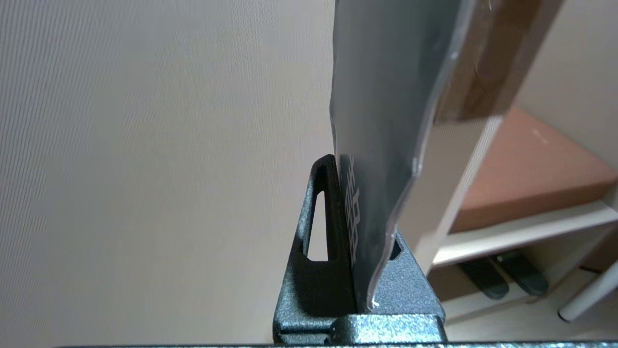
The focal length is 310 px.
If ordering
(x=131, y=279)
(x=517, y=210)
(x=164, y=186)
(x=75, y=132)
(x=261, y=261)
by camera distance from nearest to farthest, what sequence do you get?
(x=75, y=132) → (x=164, y=186) → (x=131, y=279) → (x=261, y=261) → (x=517, y=210)

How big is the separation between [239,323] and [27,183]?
25.9 cm

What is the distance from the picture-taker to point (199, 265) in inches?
10.94

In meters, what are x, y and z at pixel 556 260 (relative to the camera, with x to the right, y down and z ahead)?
(0.747, 0.238, 0.933)

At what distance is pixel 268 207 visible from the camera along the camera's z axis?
0.260 meters

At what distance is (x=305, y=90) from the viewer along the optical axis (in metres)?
0.204

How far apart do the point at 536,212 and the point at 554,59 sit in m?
0.434

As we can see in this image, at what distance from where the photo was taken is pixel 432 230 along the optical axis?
36.4 cm

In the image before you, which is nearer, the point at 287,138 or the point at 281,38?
the point at 281,38

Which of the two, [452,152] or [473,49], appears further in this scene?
[452,152]

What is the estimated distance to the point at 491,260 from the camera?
104.3 cm

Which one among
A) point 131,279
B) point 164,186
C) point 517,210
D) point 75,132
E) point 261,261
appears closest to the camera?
point 75,132

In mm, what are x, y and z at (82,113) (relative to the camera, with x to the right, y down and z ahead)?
(-125, -37, 171)

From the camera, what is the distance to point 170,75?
173mm

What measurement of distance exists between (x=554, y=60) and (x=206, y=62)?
1003mm

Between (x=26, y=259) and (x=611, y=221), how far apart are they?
41.80 inches

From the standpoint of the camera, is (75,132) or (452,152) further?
(452,152)

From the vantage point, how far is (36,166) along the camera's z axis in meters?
0.181

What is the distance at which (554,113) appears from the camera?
86.1 centimetres

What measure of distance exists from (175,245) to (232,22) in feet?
0.577

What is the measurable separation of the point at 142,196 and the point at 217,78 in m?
0.100

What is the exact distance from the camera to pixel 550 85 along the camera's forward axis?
0.853m

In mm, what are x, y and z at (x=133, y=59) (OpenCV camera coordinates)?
(-92, -64, 163)
